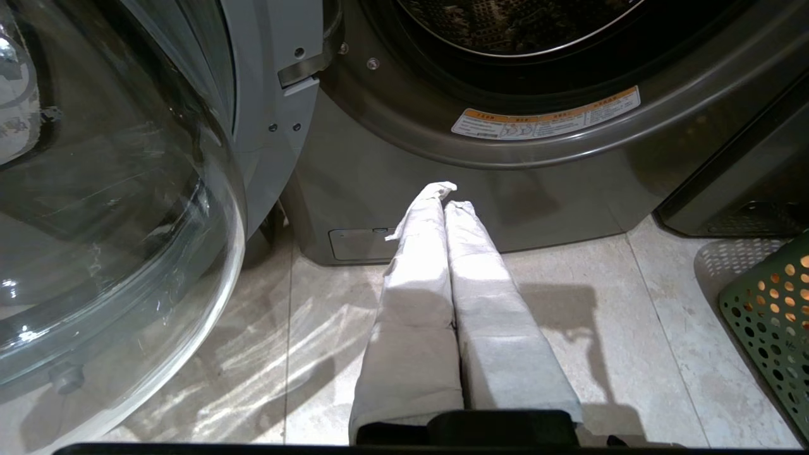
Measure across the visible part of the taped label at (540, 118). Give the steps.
Actual size ≈ 24.4 cm
Edge pixels: (451, 130), (640, 105)
Size in pixels = √((640 - 451)² + (130 - 105)²) = 191 px
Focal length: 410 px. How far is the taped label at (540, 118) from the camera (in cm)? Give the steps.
Depth = focal length × actual size / size in pixels = 410 × 24.4 / 191 = 52.4 cm
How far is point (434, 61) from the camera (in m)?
0.428
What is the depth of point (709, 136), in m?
0.558
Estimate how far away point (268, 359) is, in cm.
67.6
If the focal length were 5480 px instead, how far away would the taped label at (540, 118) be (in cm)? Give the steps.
Depth = focal length × actual size / size in pixels = 5480 × 24.4 / 191 = 700.1 cm
